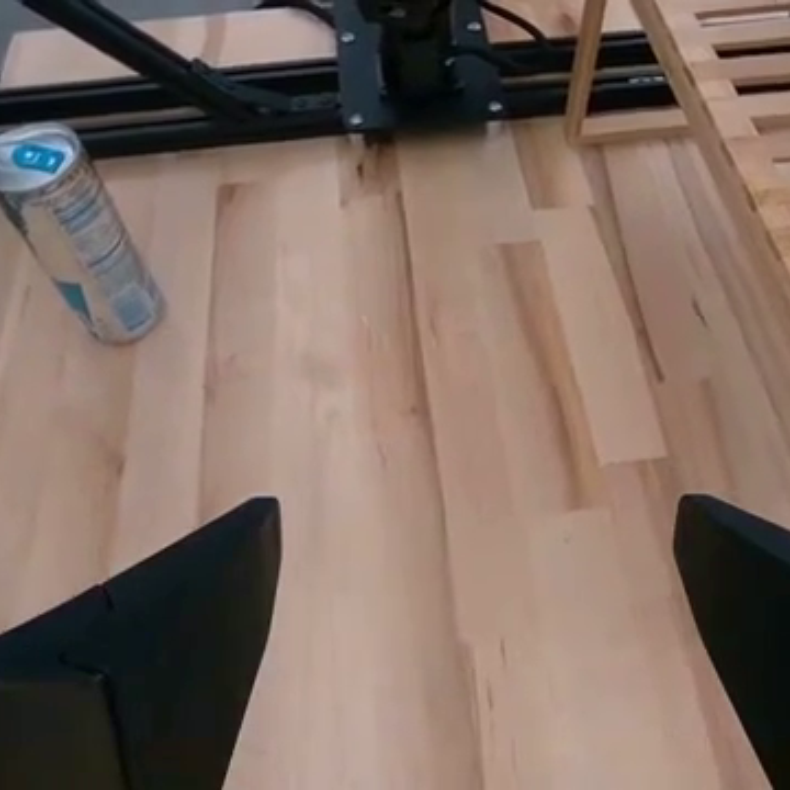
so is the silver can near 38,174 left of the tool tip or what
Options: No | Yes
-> Yes
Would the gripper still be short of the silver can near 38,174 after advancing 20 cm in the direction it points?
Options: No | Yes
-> Yes
